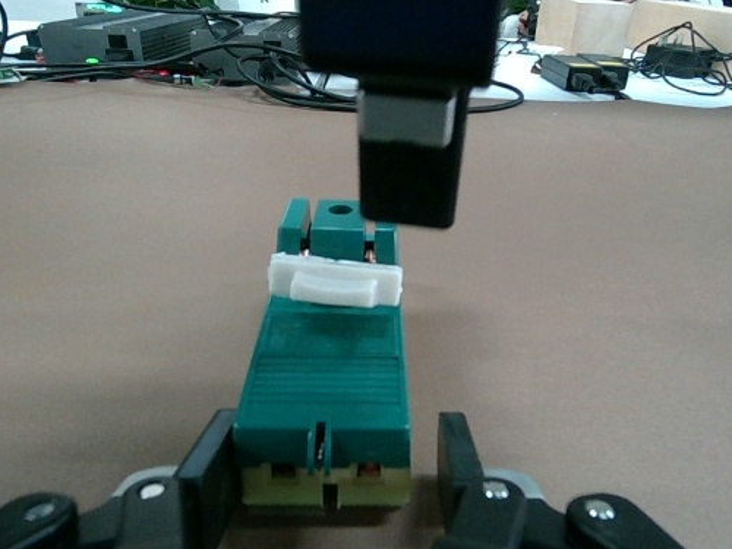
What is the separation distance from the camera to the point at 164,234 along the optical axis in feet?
0.972

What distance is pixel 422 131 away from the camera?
0.116m

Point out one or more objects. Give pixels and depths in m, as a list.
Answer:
- white lever (335, 278): 0.161 m

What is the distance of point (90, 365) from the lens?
204 millimetres

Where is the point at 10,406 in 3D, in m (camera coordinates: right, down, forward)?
(-0.113, 0.042, 0.185)

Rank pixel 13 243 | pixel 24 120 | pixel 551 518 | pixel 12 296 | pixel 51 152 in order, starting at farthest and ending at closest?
1. pixel 24 120
2. pixel 51 152
3. pixel 13 243
4. pixel 12 296
5. pixel 551 518

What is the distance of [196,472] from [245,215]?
209 mm

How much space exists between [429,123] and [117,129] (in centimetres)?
42.2

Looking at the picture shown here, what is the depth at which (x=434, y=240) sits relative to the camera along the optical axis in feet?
0.966

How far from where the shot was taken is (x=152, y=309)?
0.235 meters

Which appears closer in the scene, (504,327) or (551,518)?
(551,518)

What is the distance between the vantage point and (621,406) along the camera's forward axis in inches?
7.36

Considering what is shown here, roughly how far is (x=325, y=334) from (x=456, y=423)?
0.147 ft

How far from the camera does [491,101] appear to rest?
586 millimetres

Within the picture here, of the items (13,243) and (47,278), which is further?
(13,243)

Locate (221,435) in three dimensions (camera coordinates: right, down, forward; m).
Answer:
(-0.036, 0.040, 0.144)

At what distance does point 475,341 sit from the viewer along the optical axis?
21.8cm

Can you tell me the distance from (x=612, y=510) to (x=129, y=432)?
0.450 ft
